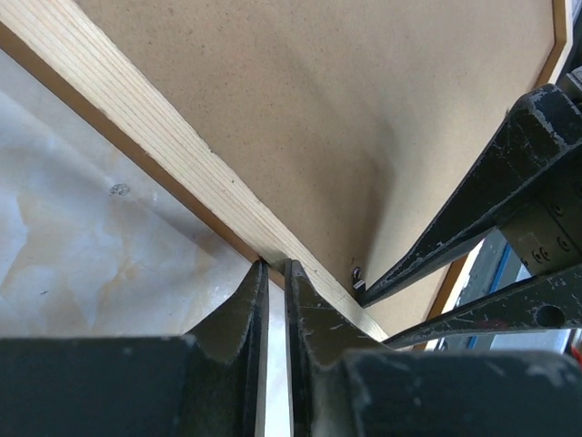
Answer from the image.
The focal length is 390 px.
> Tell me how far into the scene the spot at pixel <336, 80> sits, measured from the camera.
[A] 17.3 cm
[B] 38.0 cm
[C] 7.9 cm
A
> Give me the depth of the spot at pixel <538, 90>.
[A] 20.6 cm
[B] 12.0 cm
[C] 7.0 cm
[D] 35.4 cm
B
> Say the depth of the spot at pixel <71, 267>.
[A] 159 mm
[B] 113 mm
B
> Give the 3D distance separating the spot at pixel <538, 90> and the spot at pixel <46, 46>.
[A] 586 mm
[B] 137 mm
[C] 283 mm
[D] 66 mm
B
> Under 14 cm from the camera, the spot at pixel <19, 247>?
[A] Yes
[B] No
A
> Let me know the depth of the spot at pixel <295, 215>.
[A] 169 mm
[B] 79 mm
A
